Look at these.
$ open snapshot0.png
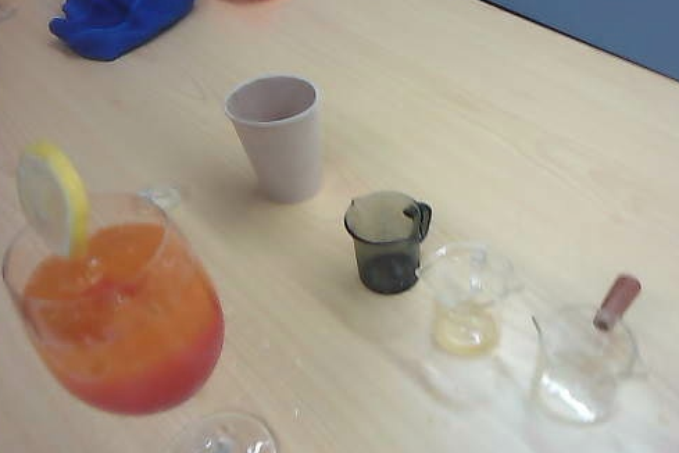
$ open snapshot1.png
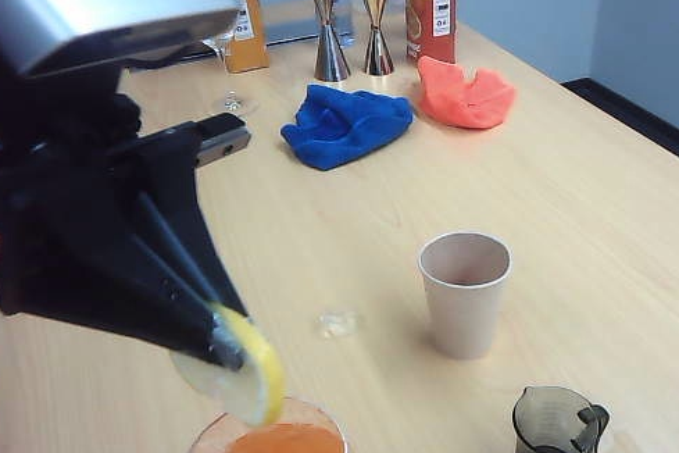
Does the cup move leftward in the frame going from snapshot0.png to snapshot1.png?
no

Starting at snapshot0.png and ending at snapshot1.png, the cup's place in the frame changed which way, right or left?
right

